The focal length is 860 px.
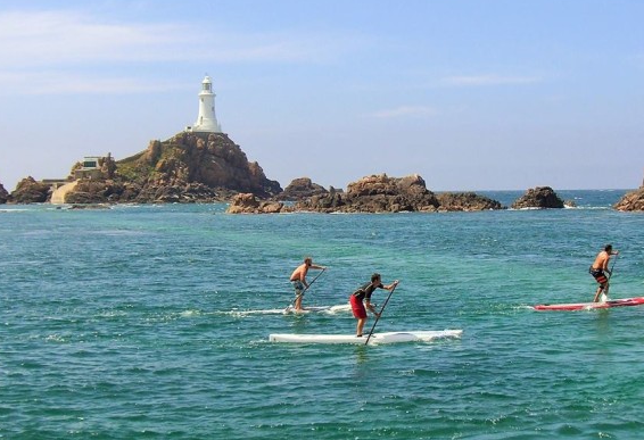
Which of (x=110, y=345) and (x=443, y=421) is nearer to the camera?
(x=443, y=421)

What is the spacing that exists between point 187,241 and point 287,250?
1508 cm

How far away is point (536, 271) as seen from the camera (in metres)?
44.6

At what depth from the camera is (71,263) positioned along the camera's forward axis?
5247cm

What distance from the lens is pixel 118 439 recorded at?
15005mm

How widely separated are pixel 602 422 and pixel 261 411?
6.34 metres

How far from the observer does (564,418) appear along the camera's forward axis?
51.5 ft

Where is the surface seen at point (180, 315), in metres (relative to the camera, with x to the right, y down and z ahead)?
(-4.80, 3.24, 29.33)

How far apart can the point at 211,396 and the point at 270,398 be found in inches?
50.0

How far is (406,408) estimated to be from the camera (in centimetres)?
1661

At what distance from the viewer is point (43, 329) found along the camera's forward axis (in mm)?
26634

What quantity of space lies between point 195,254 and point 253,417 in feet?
145

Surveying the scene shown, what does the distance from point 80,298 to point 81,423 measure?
763 inches

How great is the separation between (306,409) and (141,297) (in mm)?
19451

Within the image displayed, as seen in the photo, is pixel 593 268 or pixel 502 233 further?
pixel 502 233

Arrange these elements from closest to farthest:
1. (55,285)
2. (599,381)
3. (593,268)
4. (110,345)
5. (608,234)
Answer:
(599,381), (110,345), (593,268), (55,285), (608,234)

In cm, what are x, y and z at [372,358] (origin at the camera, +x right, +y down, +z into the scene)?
(126, 344, 2135)

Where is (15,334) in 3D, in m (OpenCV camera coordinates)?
(-9.04, 3.39, 25.60)

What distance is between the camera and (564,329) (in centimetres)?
2556

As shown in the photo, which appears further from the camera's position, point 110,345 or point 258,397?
point 110,345

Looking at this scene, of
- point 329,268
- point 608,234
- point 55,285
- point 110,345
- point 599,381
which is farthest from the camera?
point 608,234

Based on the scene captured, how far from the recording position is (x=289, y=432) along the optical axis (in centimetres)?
1523

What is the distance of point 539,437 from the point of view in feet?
48.2
